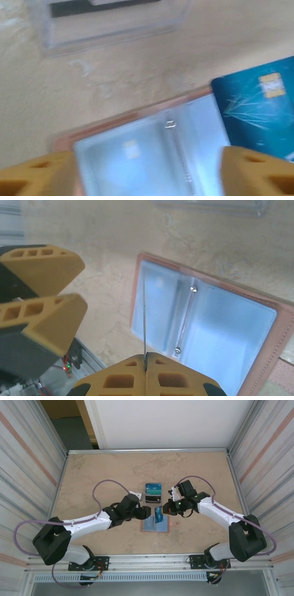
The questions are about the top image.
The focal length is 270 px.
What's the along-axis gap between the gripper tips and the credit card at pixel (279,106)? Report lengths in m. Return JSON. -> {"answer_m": 0.032}
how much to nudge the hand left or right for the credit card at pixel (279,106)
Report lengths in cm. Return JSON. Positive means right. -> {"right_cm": 6.2}
